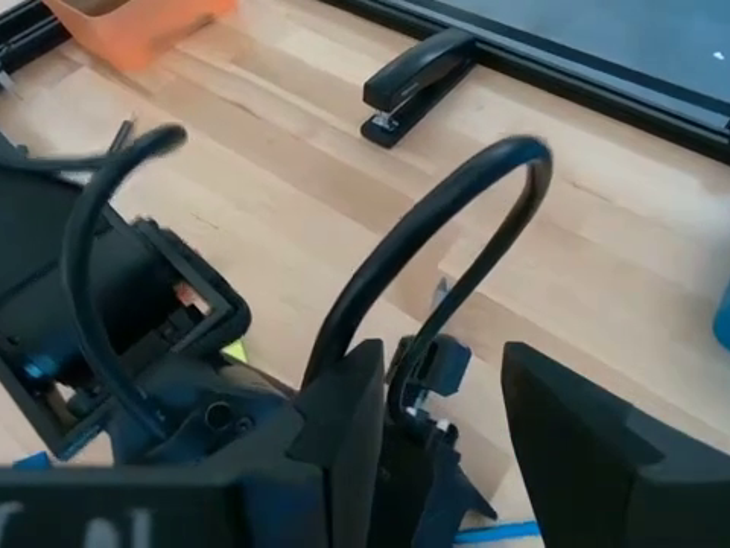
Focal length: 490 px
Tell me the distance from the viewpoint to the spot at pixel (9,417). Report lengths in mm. Measured from the camera, the spot at pixel (9,417) is 375mm away.
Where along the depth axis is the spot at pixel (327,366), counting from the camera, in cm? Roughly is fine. Measured from the camera, the spot at pixel (327,366) is 10cm away.
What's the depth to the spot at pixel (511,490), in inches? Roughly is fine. The camera sees the spot at pixel (511,490) at a depth of 12in.
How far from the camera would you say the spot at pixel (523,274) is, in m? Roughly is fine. Looking through the camera, the spot at pixel (523,274) is about 0.39m away.
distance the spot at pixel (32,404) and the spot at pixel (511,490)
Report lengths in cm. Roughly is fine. The distance of the spot at pixel (32,404) from the spot at pixel (511,490) is about 27cm.
